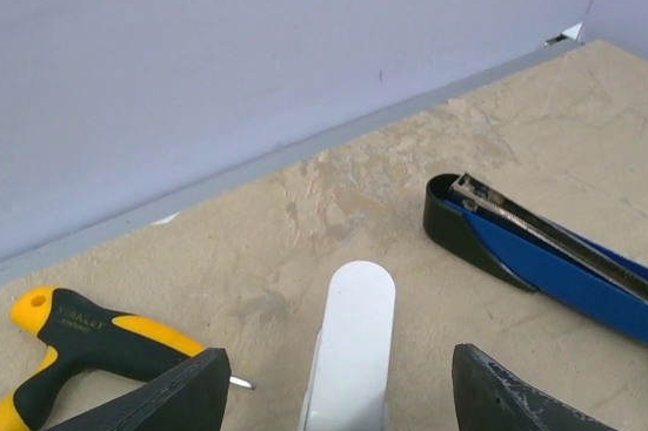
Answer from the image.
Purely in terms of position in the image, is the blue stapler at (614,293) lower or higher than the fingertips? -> Higher.
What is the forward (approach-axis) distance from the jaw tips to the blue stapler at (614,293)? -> 4.8 centimetres.
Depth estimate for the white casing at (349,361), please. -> 15.1 centimetres.
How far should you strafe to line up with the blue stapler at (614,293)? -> 10.7 centimetres to the right.
